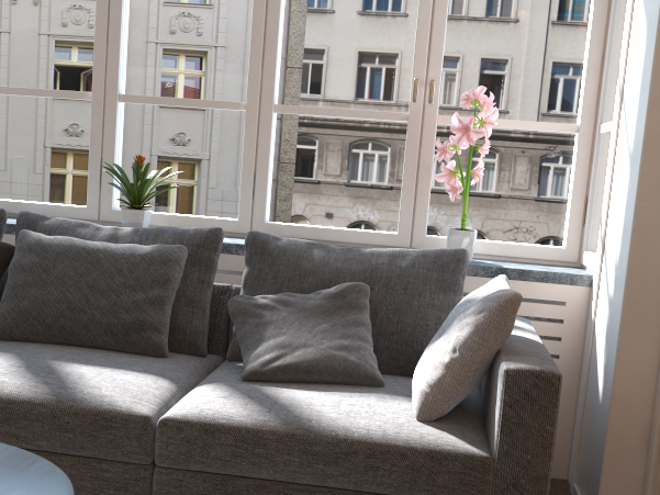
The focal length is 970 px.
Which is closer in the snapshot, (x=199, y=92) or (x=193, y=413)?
(x=193, y=413)

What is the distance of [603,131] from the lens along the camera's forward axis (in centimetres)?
386

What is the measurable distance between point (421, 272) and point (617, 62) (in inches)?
419

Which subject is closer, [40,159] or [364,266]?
[364,266]

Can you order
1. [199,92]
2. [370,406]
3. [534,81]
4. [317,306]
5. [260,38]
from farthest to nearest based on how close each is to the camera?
1. [199,92]
2. [534,81]
3. [260,38]
4. [317,306]
5. [370,406]

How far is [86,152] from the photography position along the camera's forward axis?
60.9 meters

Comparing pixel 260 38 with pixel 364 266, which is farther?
pixel 260 38

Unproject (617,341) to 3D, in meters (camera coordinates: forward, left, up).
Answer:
(3.13, -0.91, -0.30)

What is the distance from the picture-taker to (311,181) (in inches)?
2348

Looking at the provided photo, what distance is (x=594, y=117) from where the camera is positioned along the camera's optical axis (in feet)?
13.2

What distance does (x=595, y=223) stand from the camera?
43.8 feet

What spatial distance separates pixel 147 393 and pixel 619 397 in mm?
1500

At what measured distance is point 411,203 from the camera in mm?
4111

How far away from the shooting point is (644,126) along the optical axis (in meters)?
3.08

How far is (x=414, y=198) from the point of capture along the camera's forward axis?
412cm

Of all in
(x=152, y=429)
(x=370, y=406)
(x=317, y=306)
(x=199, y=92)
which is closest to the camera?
(x=152, y=429)

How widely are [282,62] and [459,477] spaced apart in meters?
57.4

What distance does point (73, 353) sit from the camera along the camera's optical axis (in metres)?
3.27

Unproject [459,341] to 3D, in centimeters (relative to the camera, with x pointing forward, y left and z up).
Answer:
(284, -38, -28)

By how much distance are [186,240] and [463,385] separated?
4.27 ft

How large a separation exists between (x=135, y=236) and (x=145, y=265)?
0.77ft

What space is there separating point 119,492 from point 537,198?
179ft

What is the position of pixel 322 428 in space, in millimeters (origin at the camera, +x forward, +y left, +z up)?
(2718, 22, -511)
